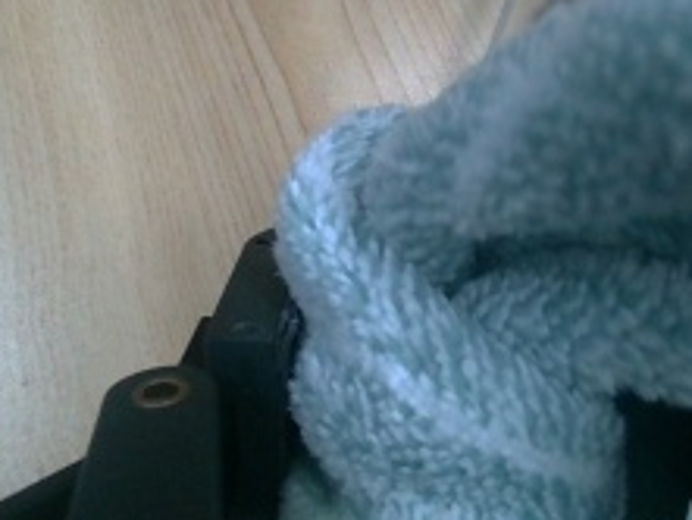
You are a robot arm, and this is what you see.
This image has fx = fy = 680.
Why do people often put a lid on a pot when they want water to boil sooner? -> The lid keeps heat and steam in, so the water warms up faster.
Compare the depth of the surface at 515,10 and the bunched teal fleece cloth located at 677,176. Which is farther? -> the surface at 515,10
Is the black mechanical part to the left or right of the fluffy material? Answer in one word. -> Left
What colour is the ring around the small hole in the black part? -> Brownish bronze
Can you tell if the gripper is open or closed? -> It's hard to say, because the fluffy material covers most of the gripper.
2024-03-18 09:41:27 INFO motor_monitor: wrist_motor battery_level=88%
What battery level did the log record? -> 88%
